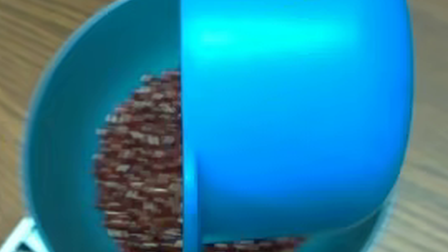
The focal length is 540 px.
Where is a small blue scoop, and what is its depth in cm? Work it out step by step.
Location: (297, 43)
Edges: (181, 72), (412, 72)
Apparent size = 412 − 181 = 231 px
Actual size ≈ 4.3 cm
Distance = focal length × actual size / apparent size = 540 × 4.3 / 231 = 10.1 cm
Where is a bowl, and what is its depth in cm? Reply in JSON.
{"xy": [123, 45], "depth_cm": 28.8}
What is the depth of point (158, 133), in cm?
29.1
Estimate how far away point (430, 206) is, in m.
0.320
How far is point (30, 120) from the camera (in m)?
0.250
